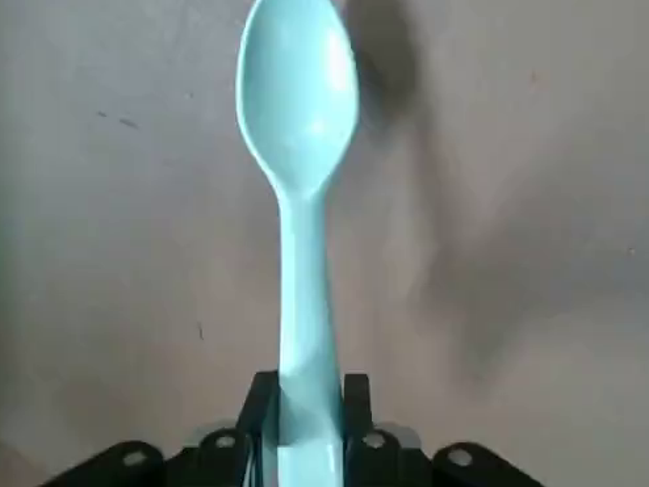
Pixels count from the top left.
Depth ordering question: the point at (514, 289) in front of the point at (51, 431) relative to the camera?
yes
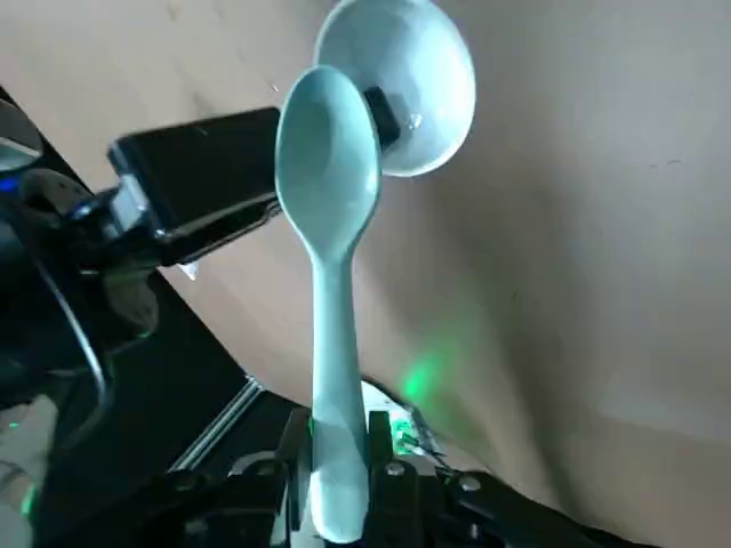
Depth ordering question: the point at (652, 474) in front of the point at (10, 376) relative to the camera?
no
